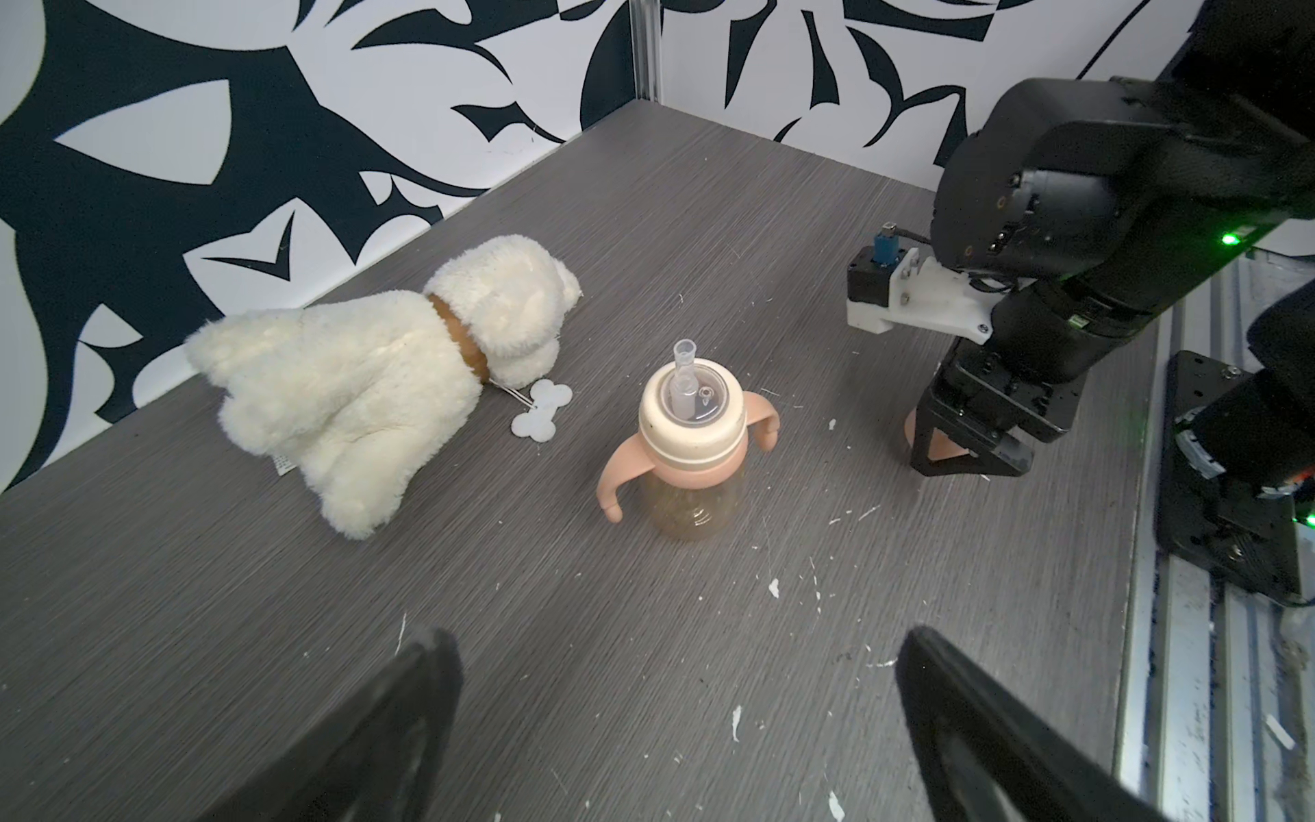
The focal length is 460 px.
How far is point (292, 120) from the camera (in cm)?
42.5
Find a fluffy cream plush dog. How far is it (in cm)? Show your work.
Pixel: (353, 386)
Opposite edges: (261, 454), (491, 240)
Size in the image = √((491 − 261)² + (454 − 240)²) = 314 px
Physical size ≈ 19.3 cm
Distance from the camera = focal length × physical size / size in the image = 460 × 19.3 / 314 = 28.3 cm
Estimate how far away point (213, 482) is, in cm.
35.0
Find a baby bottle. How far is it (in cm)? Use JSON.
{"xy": [687, 449], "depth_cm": 23.4}
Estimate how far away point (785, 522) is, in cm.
32.8
